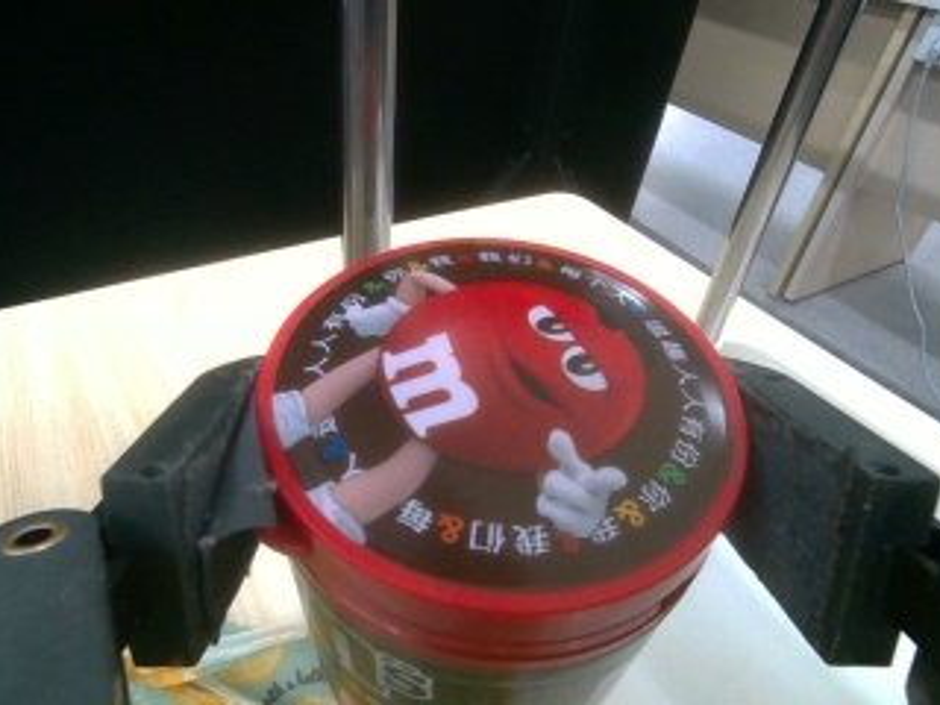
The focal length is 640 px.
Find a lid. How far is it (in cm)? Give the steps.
Position in the image: (497, 398)
Edges: (260, 397), (744, 463)
Size in the image = √((744 - 260)² + (463 - 397)²) = 488 px
Actual size ≈ 5.9 cm
Depth = focal length × actual size / size in the image = 640 × 5.9 / 488 = 7.7 cm
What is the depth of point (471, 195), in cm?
129.8
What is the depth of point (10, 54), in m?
0.683
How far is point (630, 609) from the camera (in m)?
0.067
